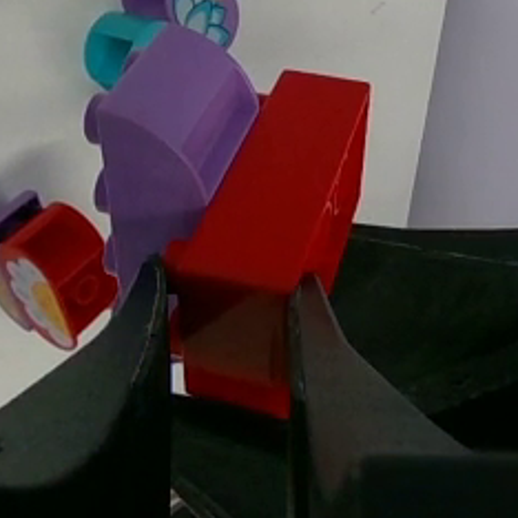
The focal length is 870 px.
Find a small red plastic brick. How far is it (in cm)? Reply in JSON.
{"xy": [273, 226], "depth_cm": 14.5}
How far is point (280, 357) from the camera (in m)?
0.143
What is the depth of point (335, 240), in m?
0.165
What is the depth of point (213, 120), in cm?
15.4
